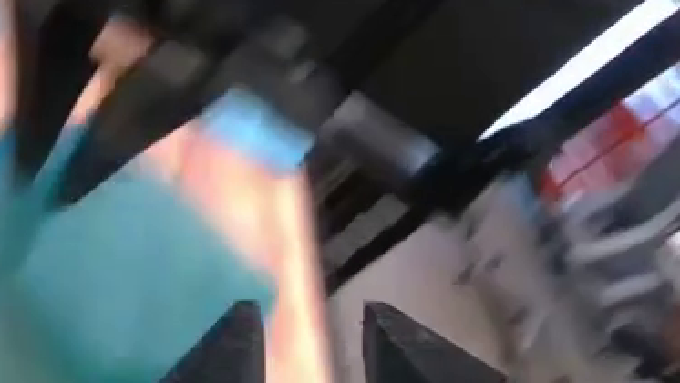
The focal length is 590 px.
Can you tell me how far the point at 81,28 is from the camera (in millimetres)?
221

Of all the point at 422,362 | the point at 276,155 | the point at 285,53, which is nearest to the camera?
the point at 422,362

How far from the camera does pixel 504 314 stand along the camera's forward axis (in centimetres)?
267.9

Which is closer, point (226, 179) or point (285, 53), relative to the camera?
point (285, 53)

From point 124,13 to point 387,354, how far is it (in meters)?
0.180

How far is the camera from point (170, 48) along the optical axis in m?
0.215

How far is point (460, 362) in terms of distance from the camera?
0.080 meters

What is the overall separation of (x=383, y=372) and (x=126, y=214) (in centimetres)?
33.8

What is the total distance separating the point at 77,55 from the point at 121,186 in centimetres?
19.0

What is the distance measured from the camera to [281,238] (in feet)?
1.664

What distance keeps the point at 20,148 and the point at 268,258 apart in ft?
0.882

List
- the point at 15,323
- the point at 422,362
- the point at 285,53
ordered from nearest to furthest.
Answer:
1. the point at 422,362
2. the point at 285,53
3. the point at 15,323

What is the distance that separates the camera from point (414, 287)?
225.3cm

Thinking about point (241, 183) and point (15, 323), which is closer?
point (15, 323)

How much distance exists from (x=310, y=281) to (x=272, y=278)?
0.045 metres

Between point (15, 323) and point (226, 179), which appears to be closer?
point (15, 323)

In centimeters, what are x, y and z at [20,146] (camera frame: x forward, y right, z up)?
(22.7, -13.0, 1.8)

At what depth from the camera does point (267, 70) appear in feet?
0.656

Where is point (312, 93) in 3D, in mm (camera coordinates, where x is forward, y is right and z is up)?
(213, -10, 34)

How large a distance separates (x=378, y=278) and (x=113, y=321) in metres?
1.809

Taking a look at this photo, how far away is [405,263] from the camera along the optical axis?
2327mm

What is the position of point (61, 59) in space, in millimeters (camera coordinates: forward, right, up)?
(224, -110, 52)

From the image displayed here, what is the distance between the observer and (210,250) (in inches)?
16.97
